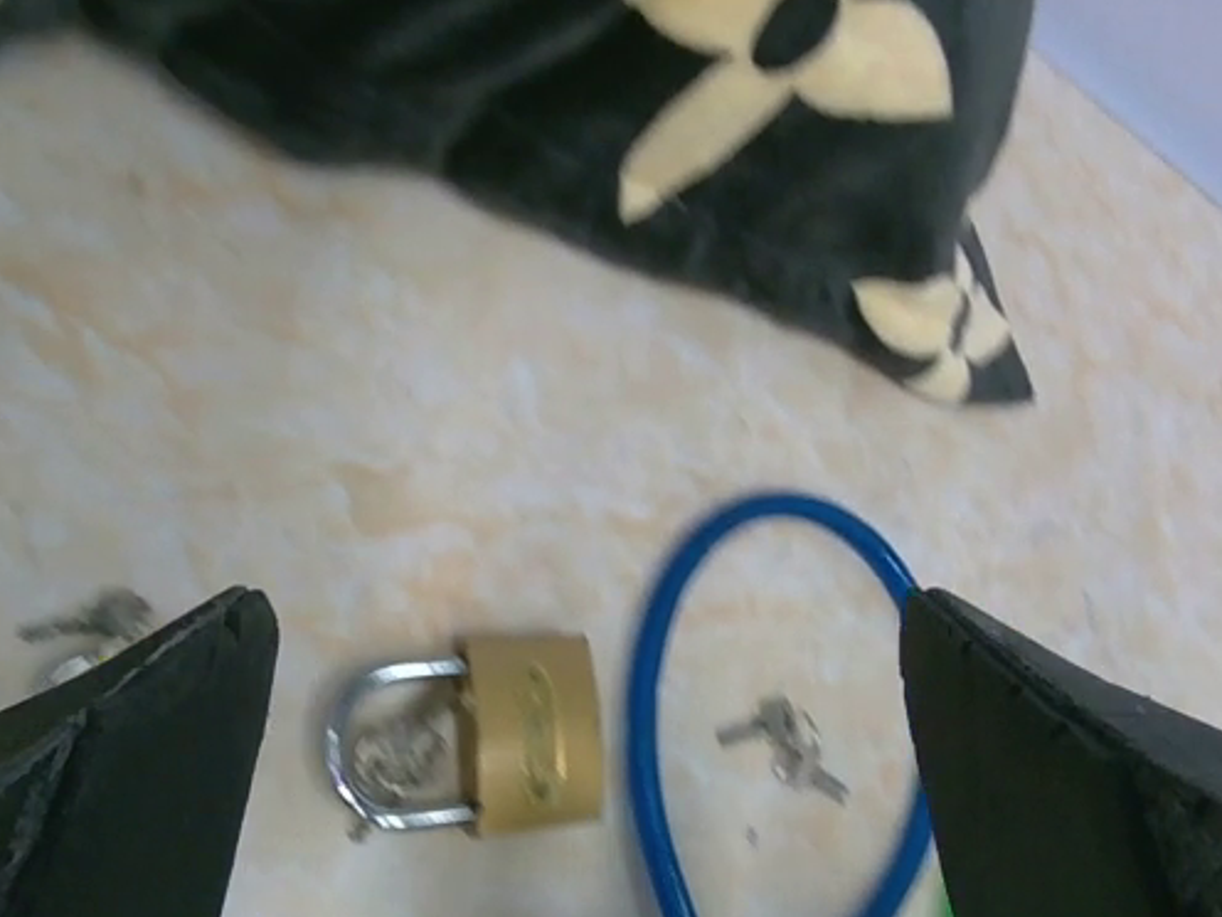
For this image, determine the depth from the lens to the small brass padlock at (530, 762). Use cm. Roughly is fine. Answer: around 36 cm
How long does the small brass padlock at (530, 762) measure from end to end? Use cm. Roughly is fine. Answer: around 10 cm
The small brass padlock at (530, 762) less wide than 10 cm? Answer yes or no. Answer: yes
